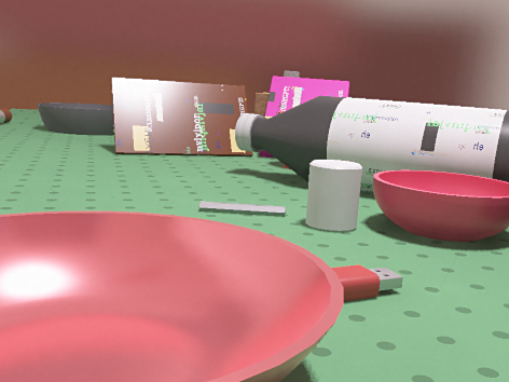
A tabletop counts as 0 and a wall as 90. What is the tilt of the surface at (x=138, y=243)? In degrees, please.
About 52 deg
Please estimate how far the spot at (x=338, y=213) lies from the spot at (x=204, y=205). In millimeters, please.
About 79 millimetres
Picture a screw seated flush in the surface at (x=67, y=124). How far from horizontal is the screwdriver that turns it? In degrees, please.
About 21 deg
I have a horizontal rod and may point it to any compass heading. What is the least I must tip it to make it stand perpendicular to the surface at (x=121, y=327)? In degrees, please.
About 90 deg
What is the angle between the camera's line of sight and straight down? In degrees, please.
About 79 deg
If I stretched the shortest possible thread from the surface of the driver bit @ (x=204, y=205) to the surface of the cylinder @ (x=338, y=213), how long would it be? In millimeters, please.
About 15 millimetres
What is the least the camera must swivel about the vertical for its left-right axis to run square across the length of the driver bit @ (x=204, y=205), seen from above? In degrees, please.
About 88 deg
